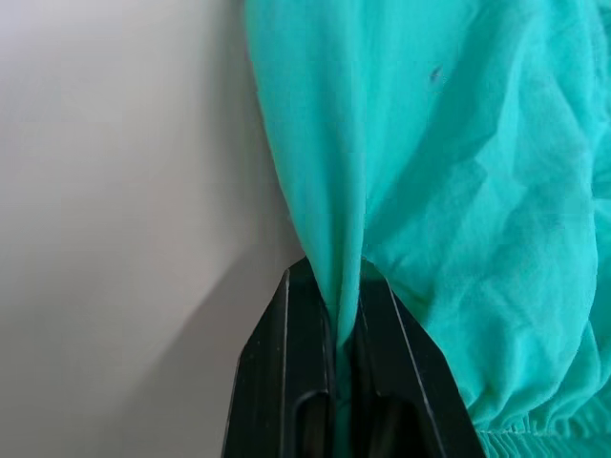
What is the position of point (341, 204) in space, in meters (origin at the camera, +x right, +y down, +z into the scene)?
(0.007, -0.004, 0.071)

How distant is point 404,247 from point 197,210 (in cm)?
5.0

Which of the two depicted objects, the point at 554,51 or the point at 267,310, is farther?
the point at 554,51

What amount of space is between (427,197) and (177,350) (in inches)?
2.77

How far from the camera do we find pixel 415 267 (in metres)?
0.091

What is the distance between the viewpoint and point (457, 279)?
0.092 meters

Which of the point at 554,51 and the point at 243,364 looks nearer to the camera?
the point at 243,364

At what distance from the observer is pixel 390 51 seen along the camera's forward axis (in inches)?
3.56

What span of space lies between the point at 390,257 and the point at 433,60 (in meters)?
0.054

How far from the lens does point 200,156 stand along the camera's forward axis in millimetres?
82

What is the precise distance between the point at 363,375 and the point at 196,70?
0.069m

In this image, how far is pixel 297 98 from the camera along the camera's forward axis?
7.3 centimetres

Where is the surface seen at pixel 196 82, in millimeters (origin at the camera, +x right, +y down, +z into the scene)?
(-24, -31, 80)

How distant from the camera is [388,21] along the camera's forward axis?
0.287ft

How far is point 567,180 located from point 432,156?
0.145 feet

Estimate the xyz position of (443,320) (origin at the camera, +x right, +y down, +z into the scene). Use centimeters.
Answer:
(3.4, 2.3, 9.1)

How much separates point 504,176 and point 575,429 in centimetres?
8.3

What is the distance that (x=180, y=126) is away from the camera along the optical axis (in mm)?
81

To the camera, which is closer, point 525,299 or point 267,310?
point 267,310

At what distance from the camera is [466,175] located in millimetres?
95

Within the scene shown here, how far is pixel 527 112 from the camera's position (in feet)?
0.356
